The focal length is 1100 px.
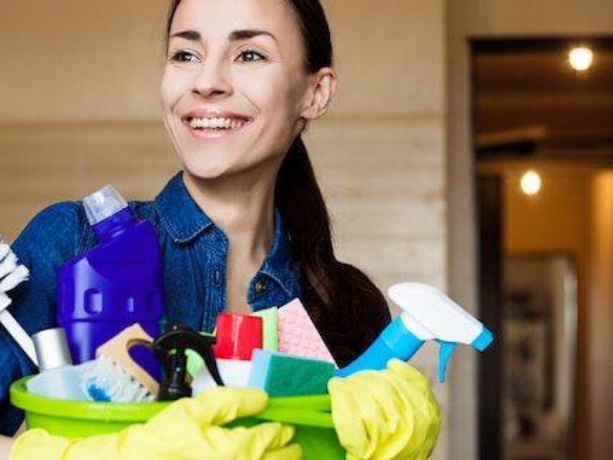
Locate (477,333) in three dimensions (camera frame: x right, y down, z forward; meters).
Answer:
(0.12, 0.07, 0.78)

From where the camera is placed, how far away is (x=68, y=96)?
253cm

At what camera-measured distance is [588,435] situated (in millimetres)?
6070

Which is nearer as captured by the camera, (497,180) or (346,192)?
(346,192)

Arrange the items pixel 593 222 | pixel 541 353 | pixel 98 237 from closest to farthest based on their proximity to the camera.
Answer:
pixel 98 237, pixel 593 222, pixel 541 353

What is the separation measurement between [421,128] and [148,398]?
1.80 m

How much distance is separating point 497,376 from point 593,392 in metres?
1.62

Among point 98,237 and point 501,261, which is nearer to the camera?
point 98,237

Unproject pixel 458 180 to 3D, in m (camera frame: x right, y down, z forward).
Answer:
(0.39, -0.13, 2.85)

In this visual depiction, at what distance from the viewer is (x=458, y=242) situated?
9.61 feet

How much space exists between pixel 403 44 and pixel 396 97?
12cm

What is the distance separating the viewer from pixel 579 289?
21.0ft

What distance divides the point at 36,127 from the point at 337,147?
0.70m

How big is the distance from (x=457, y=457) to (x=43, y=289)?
85.1 inches

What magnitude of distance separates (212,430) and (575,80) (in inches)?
185

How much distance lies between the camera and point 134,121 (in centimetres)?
251

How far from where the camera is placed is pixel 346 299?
1.12m

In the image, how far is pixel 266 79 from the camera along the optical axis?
991 mm

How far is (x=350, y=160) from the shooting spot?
8.09 ft

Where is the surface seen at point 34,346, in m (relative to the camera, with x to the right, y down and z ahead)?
(-0.19, 0.08, 0.76)

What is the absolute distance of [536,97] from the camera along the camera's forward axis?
5.46 m

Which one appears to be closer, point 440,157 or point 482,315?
point 440,157

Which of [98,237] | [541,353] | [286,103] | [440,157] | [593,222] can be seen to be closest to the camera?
[98,237]
